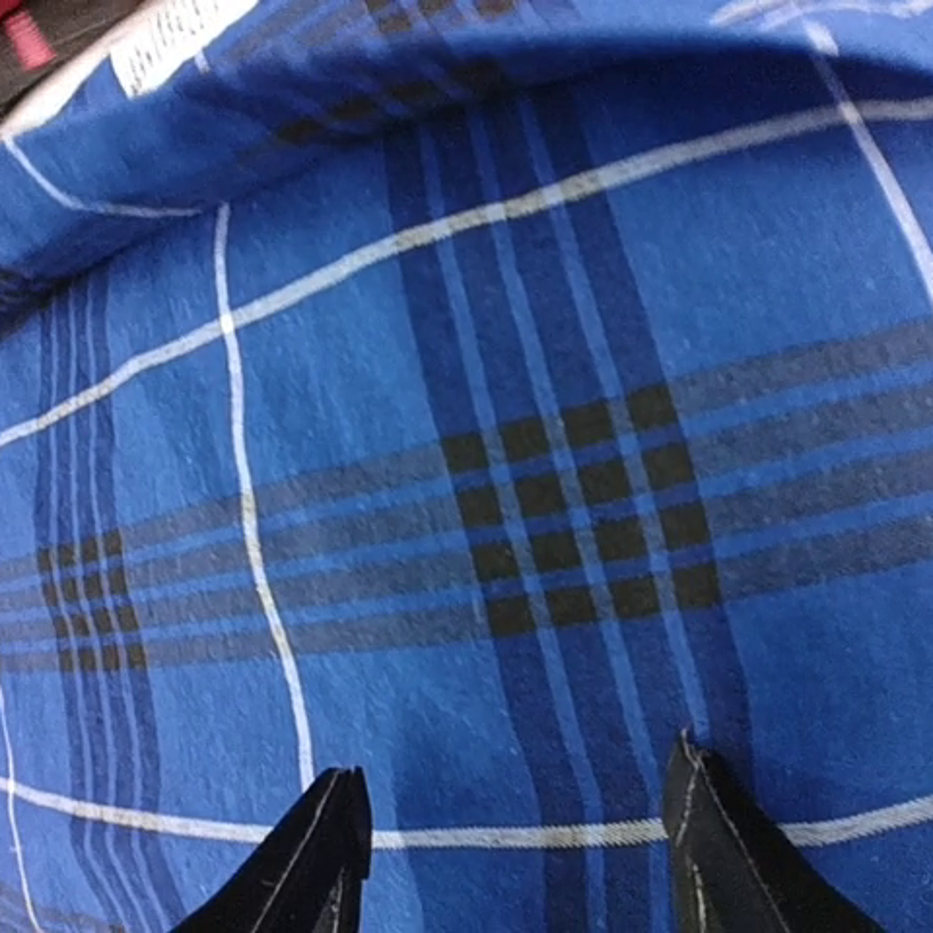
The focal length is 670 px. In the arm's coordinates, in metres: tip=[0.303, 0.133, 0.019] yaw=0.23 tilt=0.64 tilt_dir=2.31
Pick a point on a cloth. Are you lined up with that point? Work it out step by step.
Cloth: pixel (465, 397)
Spot straight below the gripper: (531, 781)
Gap right in the image ≈ -0.012 m
Gap up in the image ≈ 0.064 m
Image right, in the arm's axes = (cos(yaw), sin(yaw)) = (cos(0.23), sin(0.23)) = (0.974, 0.228)
Image up, in the arm's axes = (-sin(yaw), cos(yaw)) = (-0.228, 0.974)
Move = gap right × image right + gap up × image up = -0.012 × (0.974, 0.228) + 0.064 × (-0.228, 0.974) = (-0.026, 0.060) m
New position = tip + move = (0.303, 0.133) + (-0.026, 0.060) = (0.277, 0.193) m
Length of the move = √((-0.026)² + 0.060²) = 0.065 m
Lined up (within 0.02 m)? 0.065 ≥ 0.02, so no
